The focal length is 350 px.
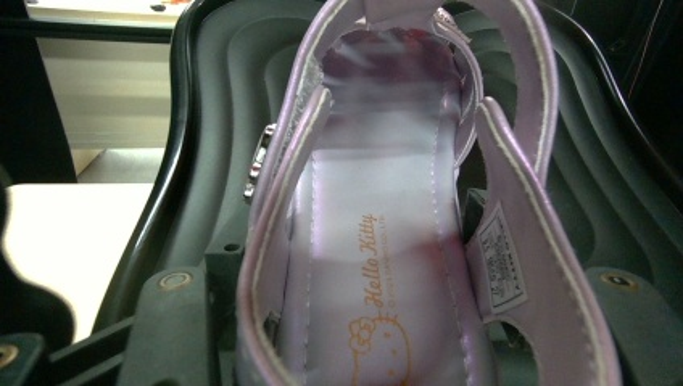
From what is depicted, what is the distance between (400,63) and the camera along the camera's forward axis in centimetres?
10.9

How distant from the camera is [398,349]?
74mm

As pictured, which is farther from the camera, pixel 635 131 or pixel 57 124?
pixel 57 124

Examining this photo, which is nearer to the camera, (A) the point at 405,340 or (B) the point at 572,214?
(A) the point at 405,340

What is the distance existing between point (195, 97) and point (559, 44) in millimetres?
246

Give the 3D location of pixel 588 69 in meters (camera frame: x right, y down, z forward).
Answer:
(0.165, -0.083, 0.232)

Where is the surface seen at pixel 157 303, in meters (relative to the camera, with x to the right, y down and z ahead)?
(-0.033, 0.020, 0.062)

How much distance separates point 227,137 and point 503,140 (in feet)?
0.472

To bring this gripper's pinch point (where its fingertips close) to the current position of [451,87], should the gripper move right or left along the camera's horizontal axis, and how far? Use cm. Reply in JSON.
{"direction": "right", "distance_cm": 2.5}

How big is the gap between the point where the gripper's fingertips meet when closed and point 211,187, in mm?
86

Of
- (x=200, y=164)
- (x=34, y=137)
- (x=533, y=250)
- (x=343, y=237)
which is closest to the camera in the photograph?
(x=533, y=250)

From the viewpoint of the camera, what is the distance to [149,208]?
0.145 m

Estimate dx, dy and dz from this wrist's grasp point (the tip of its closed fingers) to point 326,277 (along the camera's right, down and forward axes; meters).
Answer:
(-0.013, 0.013, -0.030)

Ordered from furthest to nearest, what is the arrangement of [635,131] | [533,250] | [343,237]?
[635,131] > [343,237] > [533,250]

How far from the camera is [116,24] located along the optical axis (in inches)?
42.49

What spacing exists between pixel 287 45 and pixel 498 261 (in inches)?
7.63

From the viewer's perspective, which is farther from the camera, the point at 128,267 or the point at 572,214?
the point at 572,214

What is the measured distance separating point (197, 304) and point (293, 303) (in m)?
0.024

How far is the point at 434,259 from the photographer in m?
0.087

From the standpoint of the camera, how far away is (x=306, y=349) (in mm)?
75

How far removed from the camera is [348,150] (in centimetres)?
10.4

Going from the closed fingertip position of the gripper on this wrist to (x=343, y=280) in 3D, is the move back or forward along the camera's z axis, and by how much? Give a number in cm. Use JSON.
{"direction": "back", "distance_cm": 3.0}

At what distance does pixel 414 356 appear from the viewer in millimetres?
74

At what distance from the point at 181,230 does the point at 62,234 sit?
27.8cm

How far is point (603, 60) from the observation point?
23.2 centimetres

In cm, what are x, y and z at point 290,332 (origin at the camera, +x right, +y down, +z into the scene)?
(-1.1, 3.1, 7.7)

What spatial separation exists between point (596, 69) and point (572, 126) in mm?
52
